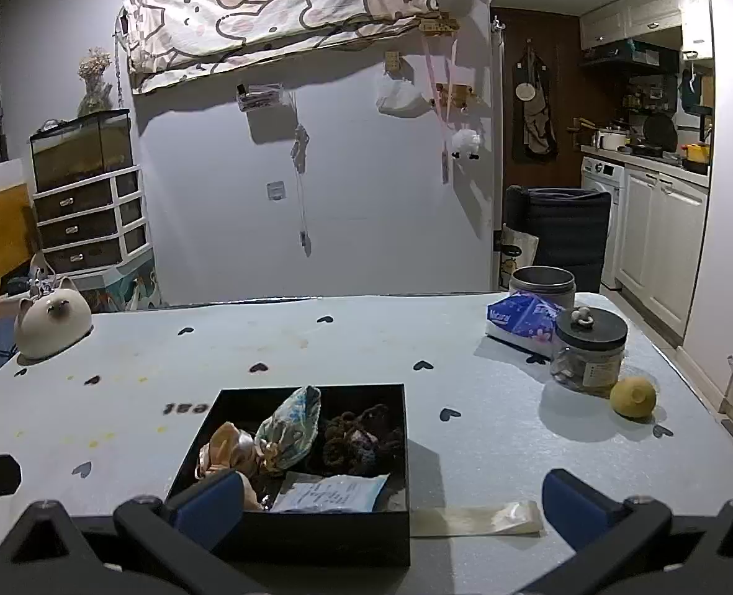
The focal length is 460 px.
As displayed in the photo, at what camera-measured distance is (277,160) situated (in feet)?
4.538

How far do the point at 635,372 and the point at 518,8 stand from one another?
334.7cm

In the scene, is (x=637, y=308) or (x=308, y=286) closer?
(x=308, y=286)

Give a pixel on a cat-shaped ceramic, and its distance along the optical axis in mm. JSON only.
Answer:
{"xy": [52, 325], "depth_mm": 742}

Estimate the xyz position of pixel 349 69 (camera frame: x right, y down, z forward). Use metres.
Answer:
(-0.060, -0.683, 1.260)

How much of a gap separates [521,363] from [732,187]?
1.602 m

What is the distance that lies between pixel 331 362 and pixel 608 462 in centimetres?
39.5

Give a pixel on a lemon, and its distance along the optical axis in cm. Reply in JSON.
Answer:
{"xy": [632, 397], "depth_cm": 46.5}

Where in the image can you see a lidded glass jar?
(589, 350)

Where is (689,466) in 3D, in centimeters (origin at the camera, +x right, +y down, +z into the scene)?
(34.4, 17.0, 37.8)

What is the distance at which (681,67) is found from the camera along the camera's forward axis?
2241mm

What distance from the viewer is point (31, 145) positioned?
117.7 centimetres

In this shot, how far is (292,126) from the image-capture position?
1.338m

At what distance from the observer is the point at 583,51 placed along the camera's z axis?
9.429ft

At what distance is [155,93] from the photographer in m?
1.298

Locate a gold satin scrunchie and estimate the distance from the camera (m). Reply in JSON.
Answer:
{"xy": [225, 449], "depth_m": 0.377}

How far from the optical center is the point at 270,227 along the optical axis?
4.802 ft

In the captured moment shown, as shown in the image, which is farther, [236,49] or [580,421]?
[236,49]

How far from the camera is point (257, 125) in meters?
1.340

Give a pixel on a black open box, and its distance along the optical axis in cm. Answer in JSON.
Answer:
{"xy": [324, 538], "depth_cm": 31.4}

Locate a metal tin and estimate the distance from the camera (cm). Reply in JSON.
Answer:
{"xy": [542, 288], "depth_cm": 70.5}

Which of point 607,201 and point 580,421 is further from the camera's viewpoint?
point 607,201

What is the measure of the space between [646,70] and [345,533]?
11.116 feet
